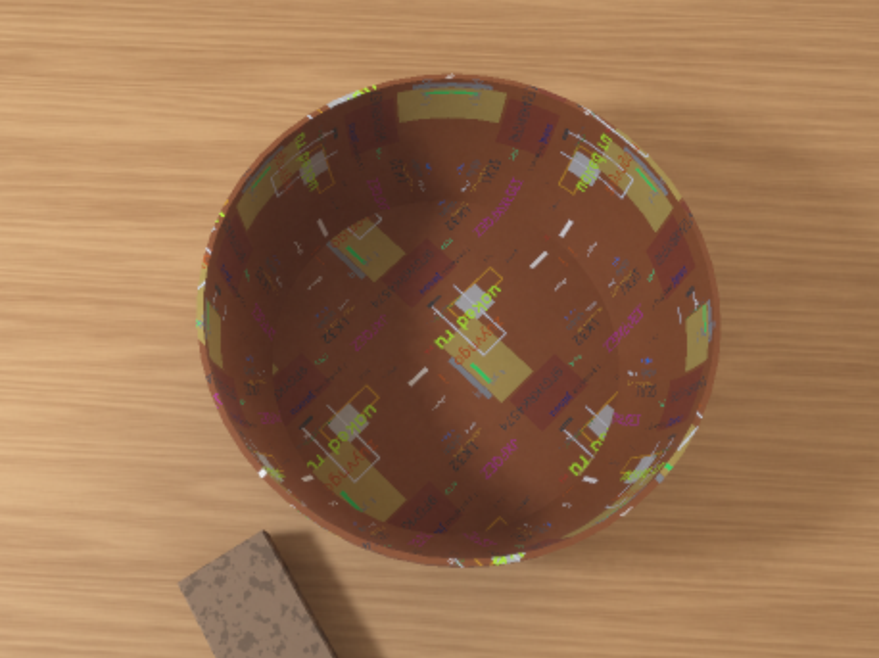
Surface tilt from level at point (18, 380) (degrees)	0°
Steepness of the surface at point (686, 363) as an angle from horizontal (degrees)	84°
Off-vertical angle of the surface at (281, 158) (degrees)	3°
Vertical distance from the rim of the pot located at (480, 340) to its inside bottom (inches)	3 inches
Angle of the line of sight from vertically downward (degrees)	19°
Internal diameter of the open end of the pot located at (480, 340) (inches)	7 inches
